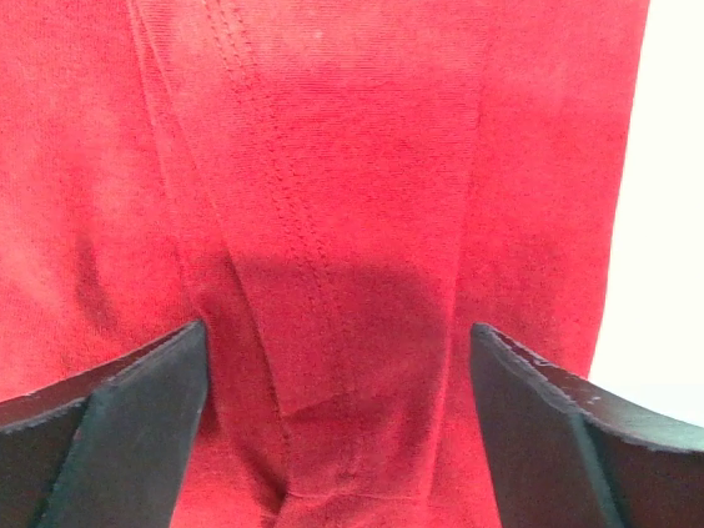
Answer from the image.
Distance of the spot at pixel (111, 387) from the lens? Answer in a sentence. Seen from the camera, the spot at pixel (111, 387) lies at a depth of 9.1 centimetres.
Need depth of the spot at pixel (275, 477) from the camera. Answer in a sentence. The camera is separated from the spot at pixel (275, 477) by 15.4 centimetres.
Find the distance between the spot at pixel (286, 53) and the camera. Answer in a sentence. Relative to the camera, the spot at pixel (286, 53) sits at a depth of 13.0 centimetres.
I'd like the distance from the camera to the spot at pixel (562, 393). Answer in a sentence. Along the camera's viewing axis, the spot at pixel (562, 393) is 8.9 centimetres out.
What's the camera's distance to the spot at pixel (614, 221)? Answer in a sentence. The scene depth at the spot at pixel (614, 221) is 16.5 centimetres.
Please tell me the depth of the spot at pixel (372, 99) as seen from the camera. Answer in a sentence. The scene depth at the spot at pixel (372, 99) is 13.0 centimetres.
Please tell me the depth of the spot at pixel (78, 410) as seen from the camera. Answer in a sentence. The depth of the spot at pixel (78, 410) is 8.1 centimetres.
